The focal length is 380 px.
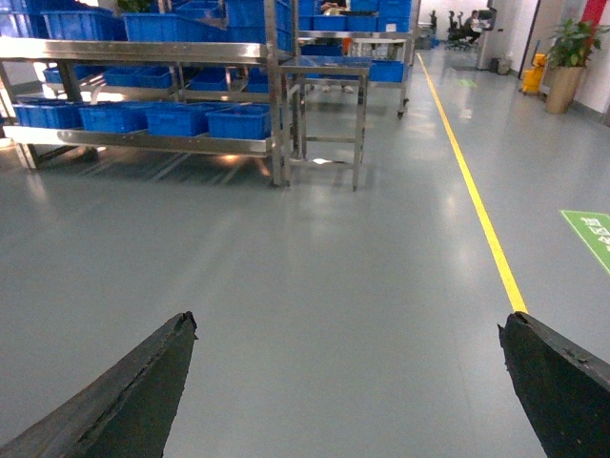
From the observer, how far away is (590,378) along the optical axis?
7.4 centimetres

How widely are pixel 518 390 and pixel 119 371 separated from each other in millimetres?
91

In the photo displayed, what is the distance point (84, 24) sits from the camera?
2.249 meters

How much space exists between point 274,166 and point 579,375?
8.478ft

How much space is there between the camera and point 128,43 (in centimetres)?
220.5

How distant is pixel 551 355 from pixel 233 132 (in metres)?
2.486

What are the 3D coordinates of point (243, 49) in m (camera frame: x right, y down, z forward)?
(-0.372, -1.039, 2.106)

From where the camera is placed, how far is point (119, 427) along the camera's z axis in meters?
0.068

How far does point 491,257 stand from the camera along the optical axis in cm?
193.0

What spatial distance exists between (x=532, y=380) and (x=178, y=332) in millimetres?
82

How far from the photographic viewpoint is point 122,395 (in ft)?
0.228

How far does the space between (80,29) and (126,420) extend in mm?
2863

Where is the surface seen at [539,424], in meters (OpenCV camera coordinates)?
(0.052, 0.042, 0.086)

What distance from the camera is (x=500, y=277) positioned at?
1785 mm

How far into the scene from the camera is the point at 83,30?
2263 millimetres

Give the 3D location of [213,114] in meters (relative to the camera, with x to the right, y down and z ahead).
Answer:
(-0.602, -0.760, 2.376)

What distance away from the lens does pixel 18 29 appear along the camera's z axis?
7.679 feet
